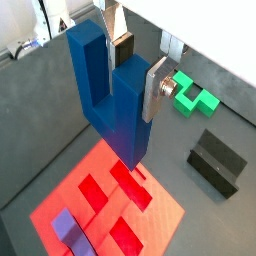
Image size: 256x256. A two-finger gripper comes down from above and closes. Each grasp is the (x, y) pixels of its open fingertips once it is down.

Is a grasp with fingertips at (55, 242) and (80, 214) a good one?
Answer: Yes

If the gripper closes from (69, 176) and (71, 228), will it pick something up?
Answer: No

